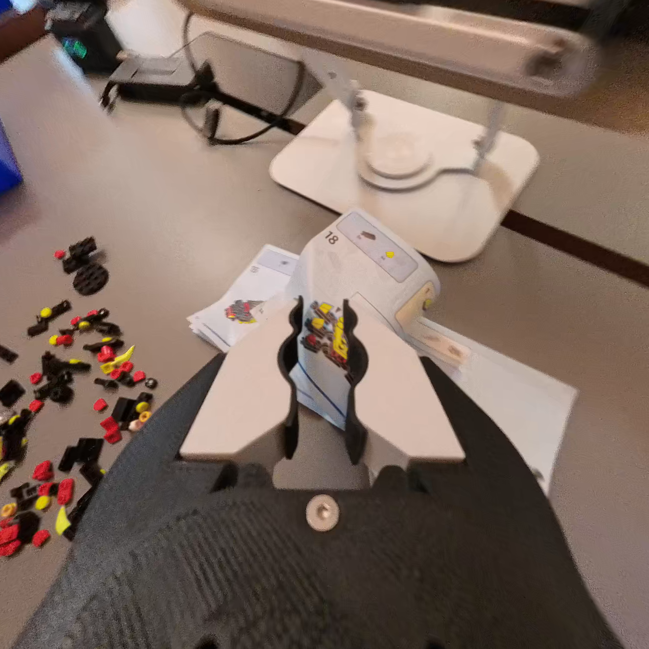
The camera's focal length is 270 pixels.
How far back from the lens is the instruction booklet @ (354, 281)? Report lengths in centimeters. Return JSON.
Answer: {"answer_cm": 15}
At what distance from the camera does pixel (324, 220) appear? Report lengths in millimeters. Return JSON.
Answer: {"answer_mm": 259}
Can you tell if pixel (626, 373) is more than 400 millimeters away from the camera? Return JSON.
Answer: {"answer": false}
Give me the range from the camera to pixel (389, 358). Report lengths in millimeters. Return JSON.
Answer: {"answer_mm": 92}
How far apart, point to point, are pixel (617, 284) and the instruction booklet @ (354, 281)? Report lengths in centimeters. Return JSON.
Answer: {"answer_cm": 21}
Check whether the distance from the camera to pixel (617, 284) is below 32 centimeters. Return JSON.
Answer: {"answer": true}
